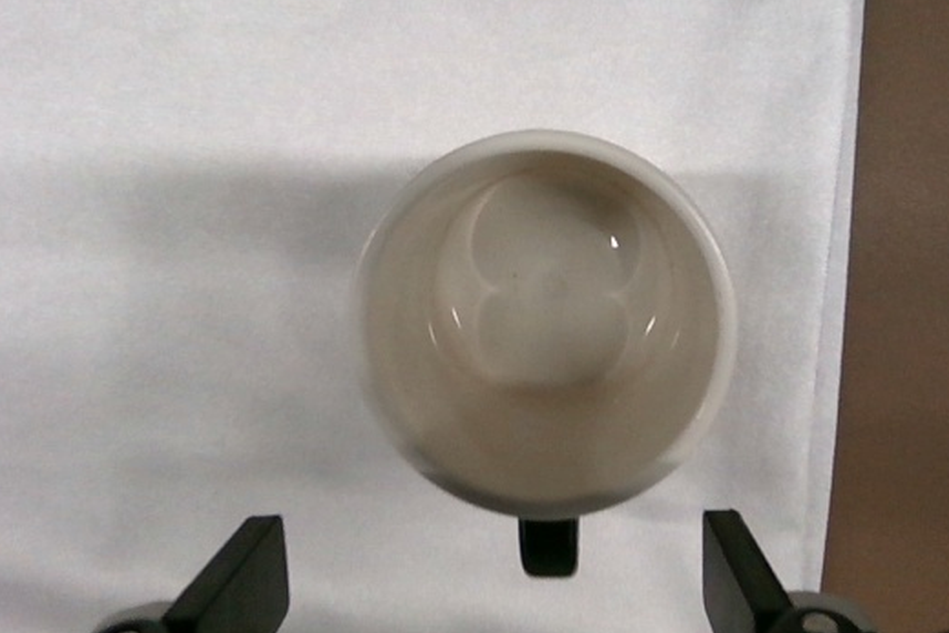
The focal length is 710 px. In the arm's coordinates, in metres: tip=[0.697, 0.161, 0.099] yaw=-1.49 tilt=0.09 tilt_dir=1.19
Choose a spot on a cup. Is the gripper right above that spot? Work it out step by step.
Cup: pixel (548, 316)
Going straight down, the gripper lands at: (510, 475)
Offset right in the image: about 0.007 m
Offset up in the image: about 0.035 m
Image right, in the arm's axes = (cos(yaw), sin(yaw)) = (cos(-1.49), sin(-1.49)) = (0.081, -0.997)
Image up, in the arm's axes = (-sin(yaw), cos(yaw)) = (0.997, 0.081)
Move = offset right * image right + offset up * image up = 0.007 * (0.081, -0.997) + 0.035 * (0.997, 0.081) = (0.035, -0.004) m
Goal = tip + move = (0.697, 0.161) + (0.035, -0.004) = (0.732, 0.157) m
Distance to move = sqrt(0.035^2 + (-0.004)^2) = 0.035 m
Lined up (within 0.02 m)? 0.035 >= 0.02, so no
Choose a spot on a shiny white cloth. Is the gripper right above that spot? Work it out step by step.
Shiny white cloth: pixel (223, 30)
Going straight down, the gripper lands at: (510, 475)
Offset right in the image: about -0.110 m
Offset up in the image: about 0.139 m
Image right, in the arm's axes = (cos(yaw), sin(yaw)) = (cos(-1.49), sin(-1.49)) = (0.081, -0.997)
Image up, in the arm's axes = (-sin(yaw), cos(yaw)) = (0.997, 0.081)
Move = offset right * image right + offset up * image up = -0.110 * (0.081, -0.997) + 0.139 * (0.997, 0.081) = (0.130, 0.121) m
Goal = tip + move = (0.697, 0.161) + (0.130, 0.121) = (0.827, 0.282) m
Distance to move = sqrt(0.130^2 + 0.121^2) = 0.178 m
Lined up (within 0.02 m)? 0.178 >= 0.02, so no
